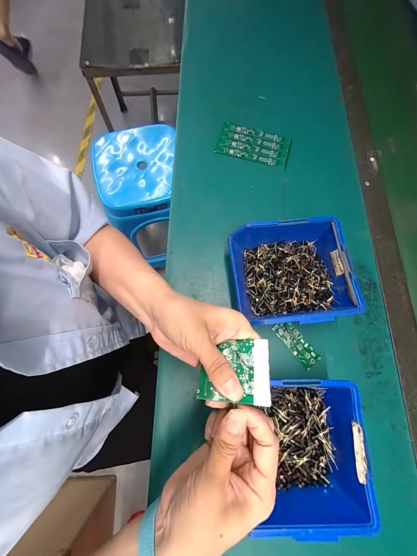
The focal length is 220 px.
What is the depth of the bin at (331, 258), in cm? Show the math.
Edge pixels: (232, 272), (353, 273)
Real span ≈ 15.4 cm
Span in the image = √((353 − 232)² + (273 − 272)²) = 121 px
Depth = focal length × real span ÷ span in the image = 220 × 15.4 ÷ 121 = 28.0 cm
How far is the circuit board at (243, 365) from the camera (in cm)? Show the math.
Edge pixels: (199, 373), (269, 373)
Real span ≈ 5.8 cm
Span in the image = 269 − 199 = 70 px
Depth = focal length × real span ÷ span in the image = 220 × 5.8 ÷ 70 = 18.2 cm
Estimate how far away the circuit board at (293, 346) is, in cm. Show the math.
Edge pixels: (274, 324), (311, 368)
Real span ≈ 7.3 cm
Span in the image = √((311 − 274)² + (368 − 324)²) = 57 px
Depth = focal length × real span ÷ span in the image = 220 × 7.3 ÷ 57 = 28.2 cm
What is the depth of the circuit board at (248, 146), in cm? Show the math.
Edge pixels: (218, 137), (288, 155)
Real span ≈ 12.1 cm
Span in the image = √((288 − 218)² + (155 − 137)²) = 72 px
Depth = focal length × real span ÷ span in the image = 220 × 12.1 ÷ 72 = 37.0 cm
